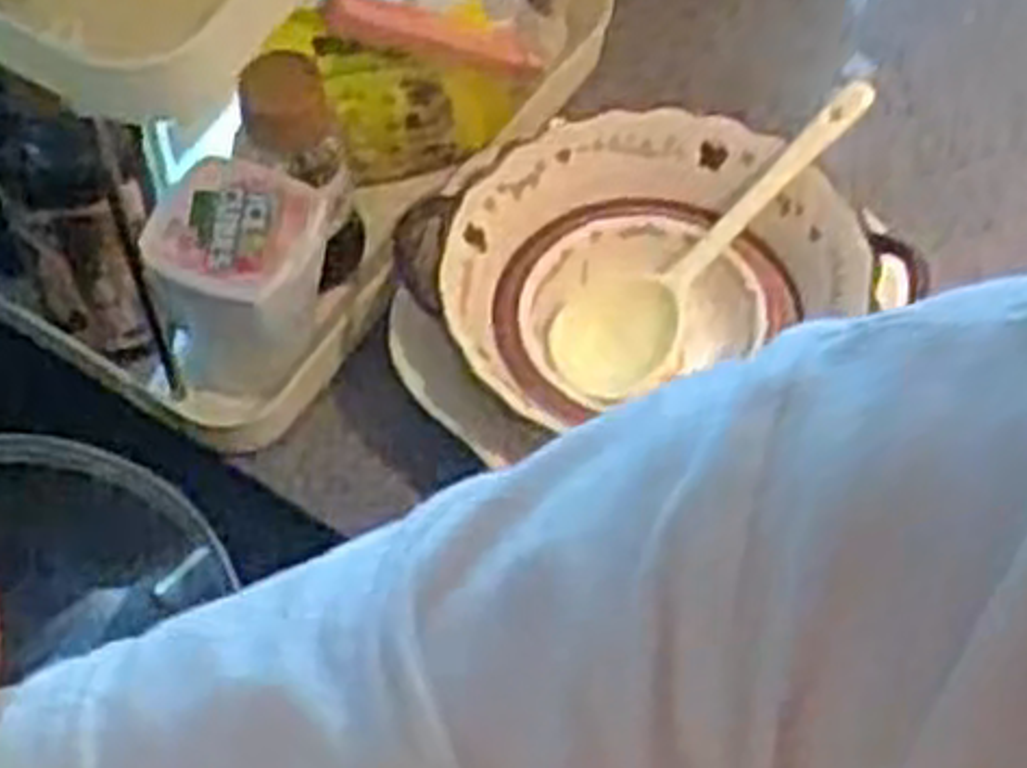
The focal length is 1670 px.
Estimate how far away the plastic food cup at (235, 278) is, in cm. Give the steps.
Edges: (233, 155), (233, 398)
Real span across the view ≈ 9.7 cm
Span in the image = 398 - 155 = 243 px
Distance from the camera = focal length · real span / span in the image = 1670 · 9.7 / 243 = 66.7 cm
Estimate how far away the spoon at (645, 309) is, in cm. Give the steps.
Edges: (871, 79), (563, 389)
Real span across the view ≈ 17.0 cm
Span in the image = √((871 - 563)² + (389 - 79)²) = 437 px
Distance from the camera = focal length · real span / span in the image = 1670 · 17.0 / 437 = 65.0 cm
